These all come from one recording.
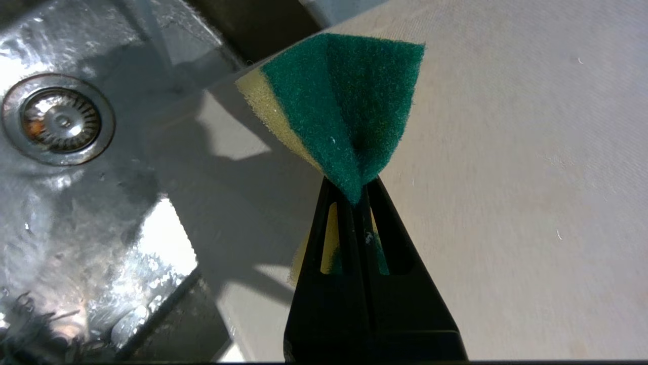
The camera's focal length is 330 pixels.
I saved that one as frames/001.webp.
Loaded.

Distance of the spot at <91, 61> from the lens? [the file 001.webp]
40.5 centimetres.

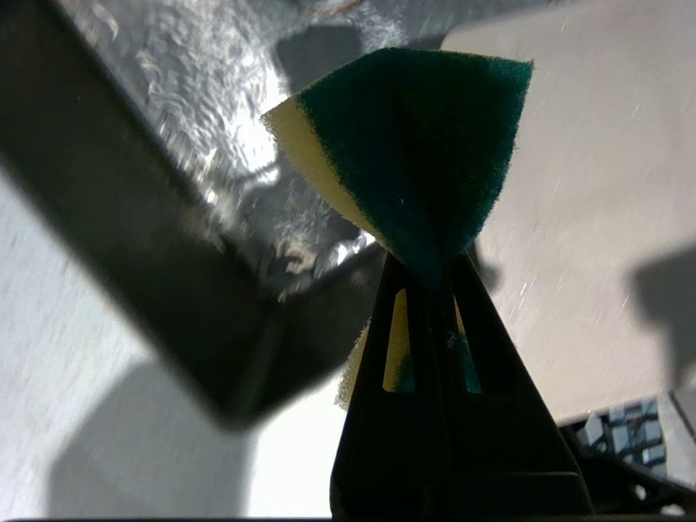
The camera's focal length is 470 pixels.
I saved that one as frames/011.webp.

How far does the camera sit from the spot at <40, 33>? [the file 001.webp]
38.2 centimetres.

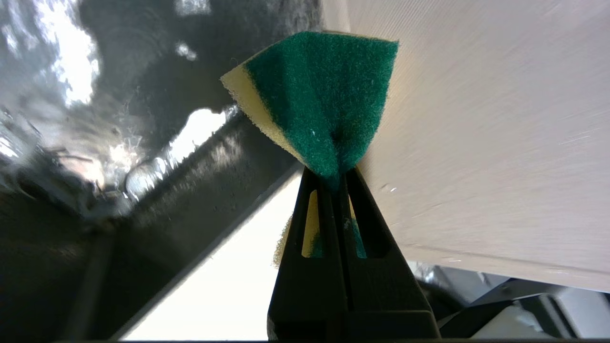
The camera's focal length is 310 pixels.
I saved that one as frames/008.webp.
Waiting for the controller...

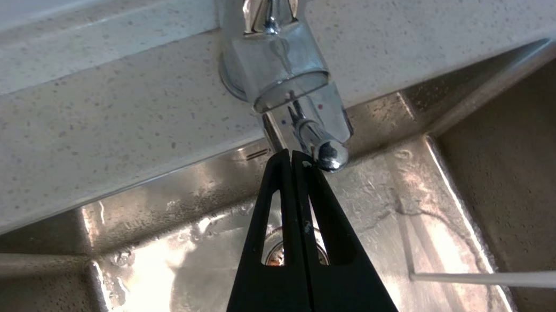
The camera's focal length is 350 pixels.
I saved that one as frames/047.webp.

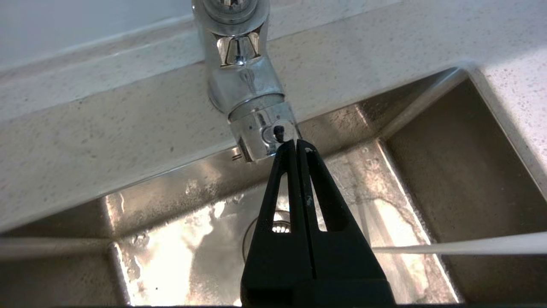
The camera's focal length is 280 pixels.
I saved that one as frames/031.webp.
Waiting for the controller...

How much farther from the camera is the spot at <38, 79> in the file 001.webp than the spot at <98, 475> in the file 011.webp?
6.2 centimetres.

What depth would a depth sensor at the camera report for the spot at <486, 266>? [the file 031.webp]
32.3 centimetres.

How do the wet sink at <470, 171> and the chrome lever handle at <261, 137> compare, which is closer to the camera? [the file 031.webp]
The chrome lever handle.

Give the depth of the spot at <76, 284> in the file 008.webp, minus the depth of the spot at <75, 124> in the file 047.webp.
5.2 centimetres.

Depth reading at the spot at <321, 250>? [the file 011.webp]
42.4 centimetres.

